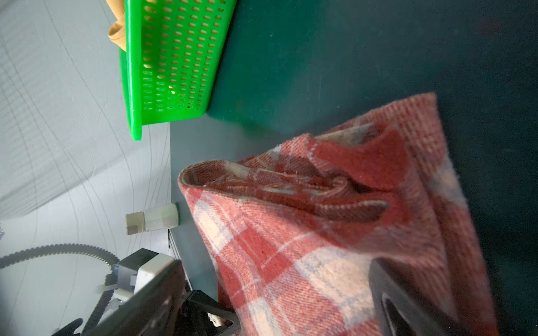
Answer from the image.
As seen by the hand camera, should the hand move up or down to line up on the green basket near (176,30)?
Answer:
Up.
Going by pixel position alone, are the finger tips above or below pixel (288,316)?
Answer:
Above.
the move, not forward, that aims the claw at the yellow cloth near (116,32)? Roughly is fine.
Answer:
Left: 158mm / up: 112mm.
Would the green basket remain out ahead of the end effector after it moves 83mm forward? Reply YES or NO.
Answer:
YES.
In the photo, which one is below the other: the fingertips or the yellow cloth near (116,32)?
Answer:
The fingertips.
